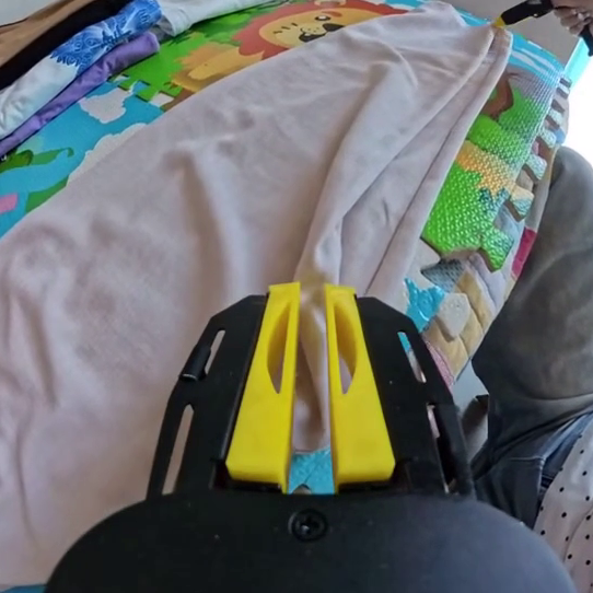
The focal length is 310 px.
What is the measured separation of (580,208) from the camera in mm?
314

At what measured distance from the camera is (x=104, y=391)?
205mm

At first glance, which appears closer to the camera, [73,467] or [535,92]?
[73,467]

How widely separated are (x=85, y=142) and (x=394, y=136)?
1.374 ft

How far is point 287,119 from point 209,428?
0.33m

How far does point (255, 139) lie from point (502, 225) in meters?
0.27

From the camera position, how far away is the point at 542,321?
0.37 metres

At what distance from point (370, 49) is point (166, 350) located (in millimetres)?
472

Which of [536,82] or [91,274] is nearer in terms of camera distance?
[91,274]

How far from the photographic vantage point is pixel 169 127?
323 mm

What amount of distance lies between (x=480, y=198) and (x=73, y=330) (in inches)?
15.69

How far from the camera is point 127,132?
0.35 metres

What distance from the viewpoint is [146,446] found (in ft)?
0.62

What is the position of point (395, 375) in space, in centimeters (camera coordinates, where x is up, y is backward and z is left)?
(-2.2, -8.1, -2.7)

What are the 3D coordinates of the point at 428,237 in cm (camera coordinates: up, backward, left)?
(5.1, -25.4, -11.6)

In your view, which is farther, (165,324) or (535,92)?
(535,92)

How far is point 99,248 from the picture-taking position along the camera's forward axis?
257mm

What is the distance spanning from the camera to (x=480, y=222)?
0.847 ft

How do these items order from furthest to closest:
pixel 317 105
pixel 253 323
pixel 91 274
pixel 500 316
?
pixel 500 316 → pixel 317 105 → pixel 91 274 → pixel 253 323

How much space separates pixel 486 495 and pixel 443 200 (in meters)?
0.45

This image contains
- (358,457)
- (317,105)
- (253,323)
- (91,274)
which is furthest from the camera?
(317,105)

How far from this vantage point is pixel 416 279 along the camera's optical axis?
0.803ft

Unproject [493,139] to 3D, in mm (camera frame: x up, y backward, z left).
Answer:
(192, -301, -242)
